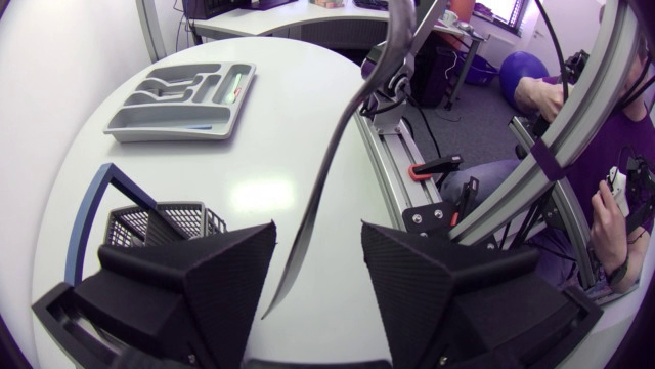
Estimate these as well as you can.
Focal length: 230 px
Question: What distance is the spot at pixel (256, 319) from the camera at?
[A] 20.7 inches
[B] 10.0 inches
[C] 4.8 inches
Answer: B

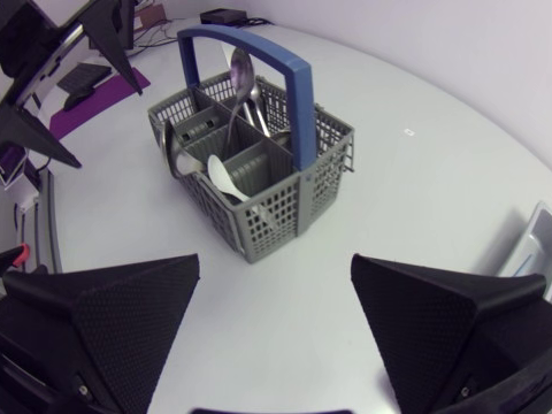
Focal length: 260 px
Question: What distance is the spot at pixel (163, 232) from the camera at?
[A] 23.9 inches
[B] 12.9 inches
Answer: B

